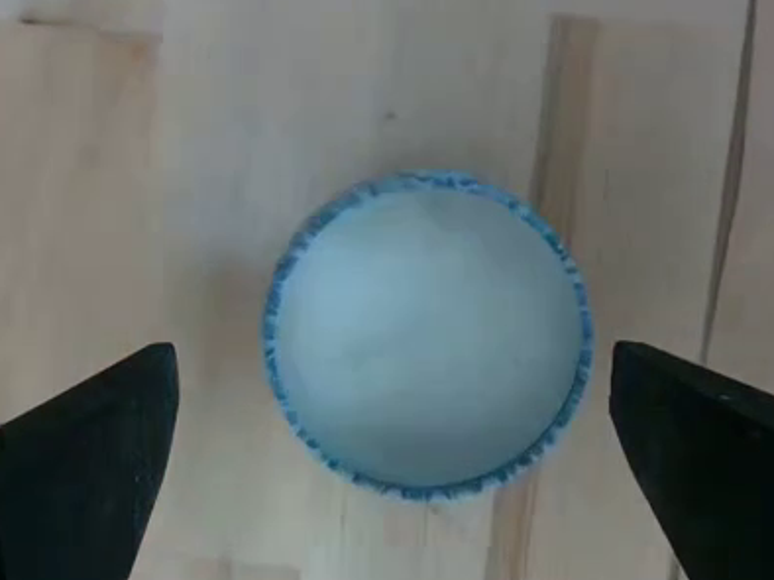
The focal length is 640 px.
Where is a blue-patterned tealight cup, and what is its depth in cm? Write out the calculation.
Pixel: (427, 331)
Opposite edges: (312, 450), (541, 220)
Span in the image = √((541 - 312)² + (450 - 220)²) = 325 px
True span ≈ 6.0 cm
Depth = focal length × true span / span in the image = 640 × 6.0 / 325 = 11.8 cm
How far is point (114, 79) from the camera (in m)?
0.146
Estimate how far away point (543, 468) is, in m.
0.153
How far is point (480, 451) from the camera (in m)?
0.121
